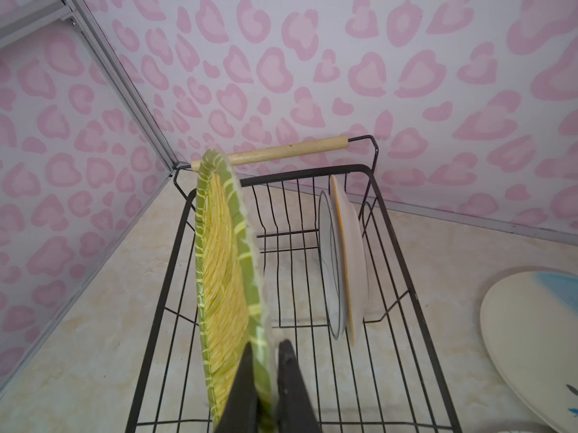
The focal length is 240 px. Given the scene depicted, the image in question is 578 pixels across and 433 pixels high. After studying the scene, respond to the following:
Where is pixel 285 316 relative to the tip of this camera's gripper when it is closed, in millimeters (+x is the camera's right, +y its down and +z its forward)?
(3, 116, 337)

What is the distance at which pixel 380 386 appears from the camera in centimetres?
36.1

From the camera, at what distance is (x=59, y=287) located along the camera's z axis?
1.738 feet

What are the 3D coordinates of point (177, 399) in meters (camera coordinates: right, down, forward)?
(-0.182, 0.279, 0.375)

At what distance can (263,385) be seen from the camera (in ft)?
0.22

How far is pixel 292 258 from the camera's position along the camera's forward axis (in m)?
0.49

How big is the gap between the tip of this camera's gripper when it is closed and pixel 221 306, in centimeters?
10.3

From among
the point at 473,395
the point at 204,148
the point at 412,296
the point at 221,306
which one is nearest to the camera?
the point at 221,306

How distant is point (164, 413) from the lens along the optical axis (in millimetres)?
365

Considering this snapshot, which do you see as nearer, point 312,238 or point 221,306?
point 221,306

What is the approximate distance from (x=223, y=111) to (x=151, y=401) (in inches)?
21.33

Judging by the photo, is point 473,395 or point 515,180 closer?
point 473,395

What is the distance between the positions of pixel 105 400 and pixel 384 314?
484mm

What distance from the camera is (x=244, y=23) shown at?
0.39 metres

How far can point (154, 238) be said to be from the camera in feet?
1.86

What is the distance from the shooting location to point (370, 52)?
1.215ft

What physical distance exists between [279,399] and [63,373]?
1.949ft

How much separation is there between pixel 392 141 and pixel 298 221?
0.23 m

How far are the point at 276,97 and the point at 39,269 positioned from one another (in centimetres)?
62.5

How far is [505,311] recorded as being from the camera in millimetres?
394

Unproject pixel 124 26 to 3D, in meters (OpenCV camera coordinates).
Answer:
(-0.335, -0.361, 0.463)

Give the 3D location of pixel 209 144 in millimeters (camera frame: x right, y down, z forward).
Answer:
(-219, -182, 641)

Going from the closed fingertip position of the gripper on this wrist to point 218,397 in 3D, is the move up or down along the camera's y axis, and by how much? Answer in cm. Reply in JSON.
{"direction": "down", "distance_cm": 7.4}

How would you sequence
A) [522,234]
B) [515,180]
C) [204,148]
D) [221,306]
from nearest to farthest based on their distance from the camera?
[221,306]
[515,180]
[522,234]
[204,148]

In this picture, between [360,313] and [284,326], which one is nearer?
[360,313]

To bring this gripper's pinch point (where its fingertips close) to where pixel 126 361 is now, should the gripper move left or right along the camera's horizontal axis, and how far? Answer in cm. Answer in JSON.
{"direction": "left", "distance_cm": 28.7}

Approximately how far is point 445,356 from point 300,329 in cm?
21.2
